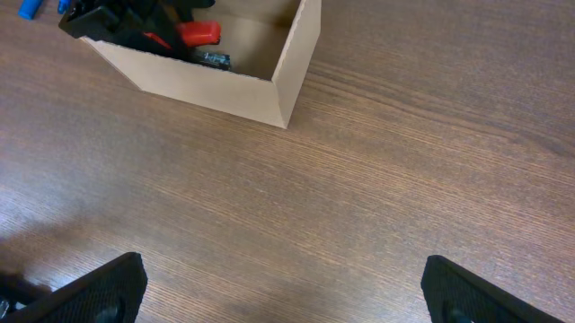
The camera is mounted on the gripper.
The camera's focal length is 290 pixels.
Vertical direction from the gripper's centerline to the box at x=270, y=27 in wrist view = up
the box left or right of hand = left
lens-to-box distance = 36.8cm
